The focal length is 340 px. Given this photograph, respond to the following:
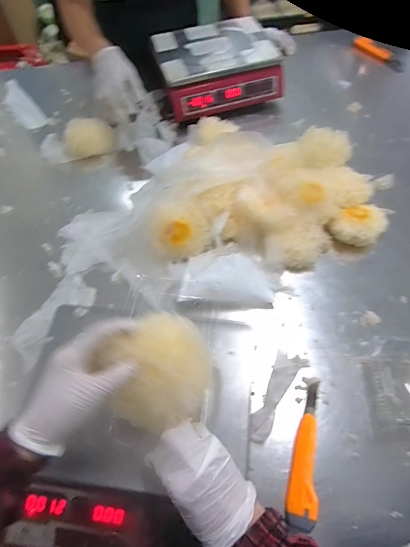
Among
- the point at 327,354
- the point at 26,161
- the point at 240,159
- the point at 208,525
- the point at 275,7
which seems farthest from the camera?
the point at 275,7

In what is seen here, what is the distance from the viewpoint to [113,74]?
0.76m

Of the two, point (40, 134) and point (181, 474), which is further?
point (40, 134)

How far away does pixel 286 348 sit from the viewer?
1.928 ft

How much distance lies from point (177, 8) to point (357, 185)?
0.82 meters

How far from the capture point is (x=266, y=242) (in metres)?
0.66

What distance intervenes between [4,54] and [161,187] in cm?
224.6

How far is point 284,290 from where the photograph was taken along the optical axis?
2.085 feet

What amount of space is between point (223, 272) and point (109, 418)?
31.1 centimetres

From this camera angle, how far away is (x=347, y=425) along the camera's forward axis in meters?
0.52

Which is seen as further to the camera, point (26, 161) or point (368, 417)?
point (26, 161)

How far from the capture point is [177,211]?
646 millimetres

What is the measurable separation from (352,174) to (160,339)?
22.94 inches

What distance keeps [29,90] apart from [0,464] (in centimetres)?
104.7

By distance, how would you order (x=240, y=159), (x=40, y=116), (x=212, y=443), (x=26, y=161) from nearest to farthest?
1. (x=212, y=443)
2. (x=240, y=159)
3. (x=26, y=161)
4. (x=40, y=116)

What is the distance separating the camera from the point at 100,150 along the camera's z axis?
0.84 meters

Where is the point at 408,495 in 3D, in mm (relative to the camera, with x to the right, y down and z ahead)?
(283, 309, 478)

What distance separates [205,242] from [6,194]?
1.578ft

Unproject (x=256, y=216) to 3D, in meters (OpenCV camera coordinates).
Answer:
(0.098, -0.108, 0.651)

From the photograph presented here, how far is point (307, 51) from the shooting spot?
3.480ft

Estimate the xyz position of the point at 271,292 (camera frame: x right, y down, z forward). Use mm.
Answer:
(120, 34, 619)

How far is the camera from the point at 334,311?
0.62 m

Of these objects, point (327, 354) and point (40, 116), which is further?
point (40, 116)
